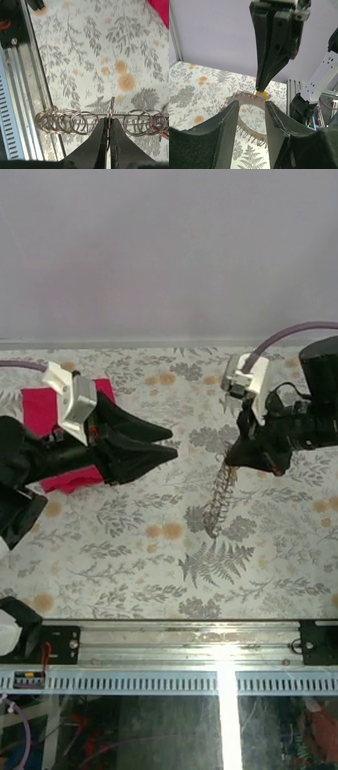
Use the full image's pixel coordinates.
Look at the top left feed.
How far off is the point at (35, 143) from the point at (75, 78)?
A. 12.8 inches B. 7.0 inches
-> B
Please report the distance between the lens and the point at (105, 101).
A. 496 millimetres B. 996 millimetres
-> A
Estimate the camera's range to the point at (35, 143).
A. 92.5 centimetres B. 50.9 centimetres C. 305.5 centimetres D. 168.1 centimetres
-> B
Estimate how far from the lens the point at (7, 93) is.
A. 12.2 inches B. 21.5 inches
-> B
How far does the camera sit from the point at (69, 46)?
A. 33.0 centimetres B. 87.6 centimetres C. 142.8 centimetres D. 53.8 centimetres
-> D
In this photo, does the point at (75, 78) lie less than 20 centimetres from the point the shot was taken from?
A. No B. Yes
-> A
